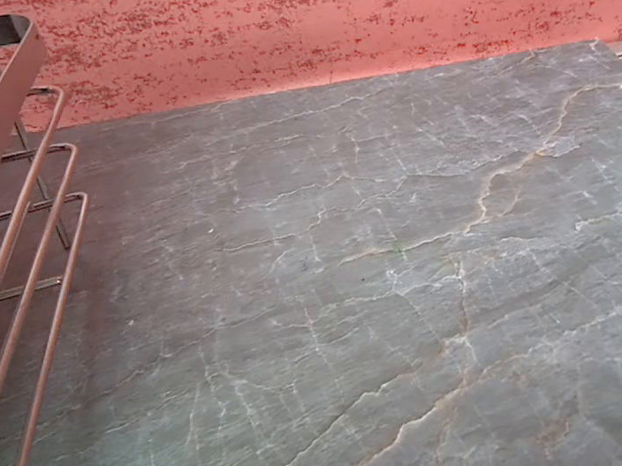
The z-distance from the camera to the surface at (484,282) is 278 mm.
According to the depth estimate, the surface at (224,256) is 335 mm from the camera.
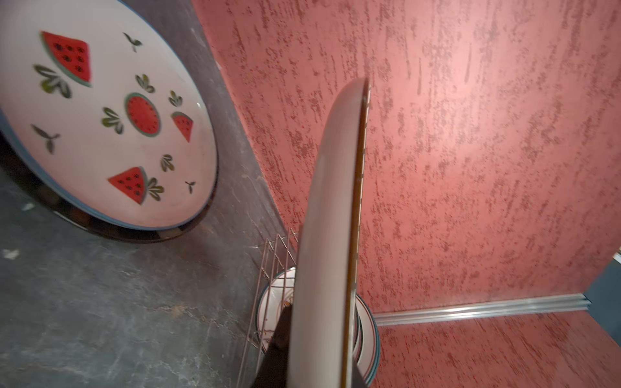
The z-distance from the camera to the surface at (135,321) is 200 mm.
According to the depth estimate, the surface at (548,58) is 403 mm from the camera.
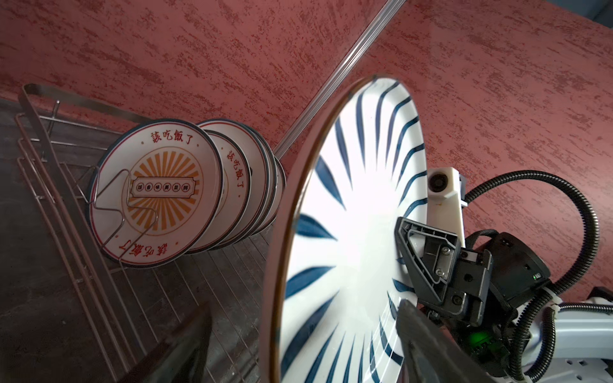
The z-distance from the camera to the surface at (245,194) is 315 mm.
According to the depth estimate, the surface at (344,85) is 834 mm from the camera.
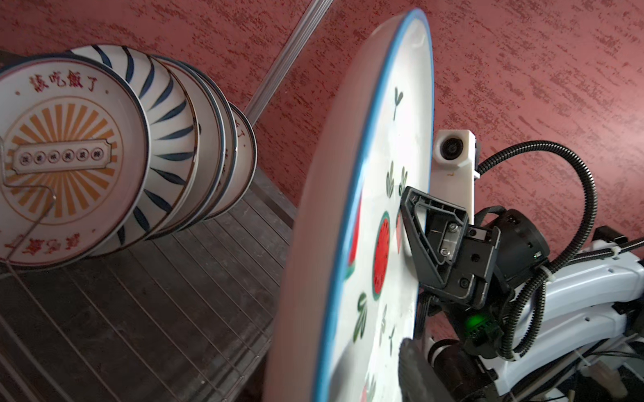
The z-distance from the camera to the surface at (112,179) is 263 mm.
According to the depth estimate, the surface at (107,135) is 269 mm from the camera.
